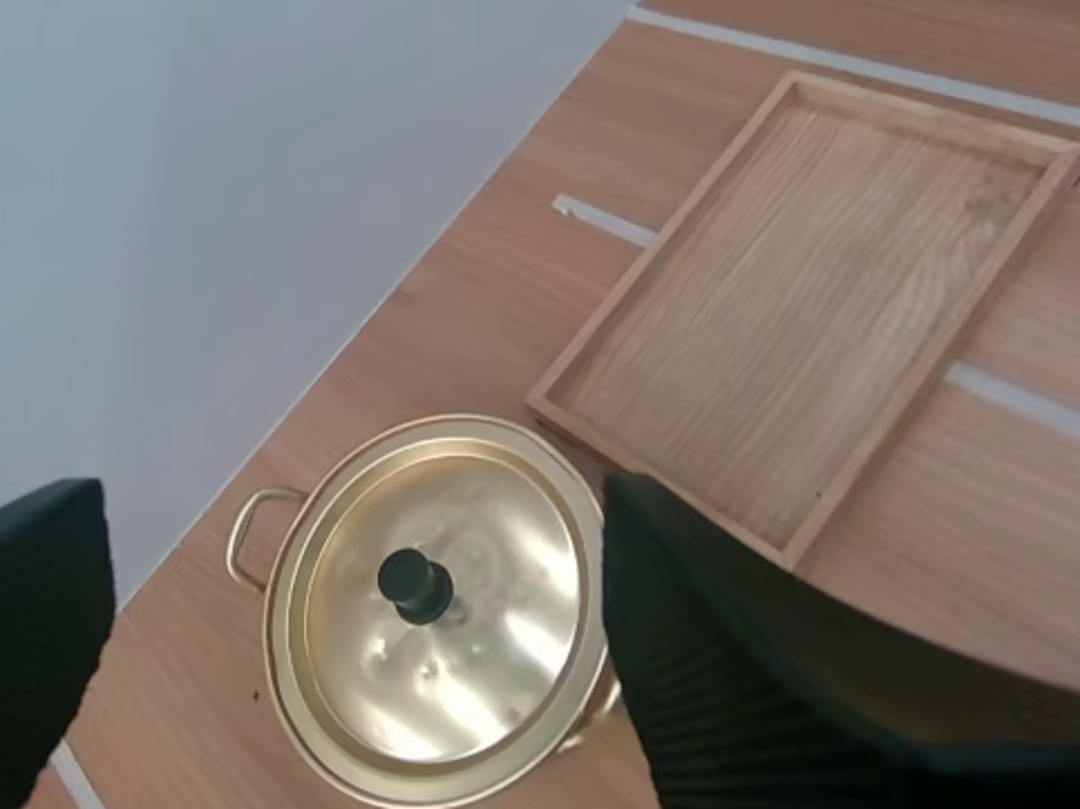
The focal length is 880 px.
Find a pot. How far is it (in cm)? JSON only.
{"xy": [437, 620], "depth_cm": 33.9}
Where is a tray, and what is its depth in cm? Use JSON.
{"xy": [812, 300], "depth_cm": 42.3}
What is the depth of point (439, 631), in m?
0.338
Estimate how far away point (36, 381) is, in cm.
41.0
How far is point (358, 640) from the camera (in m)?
0.351
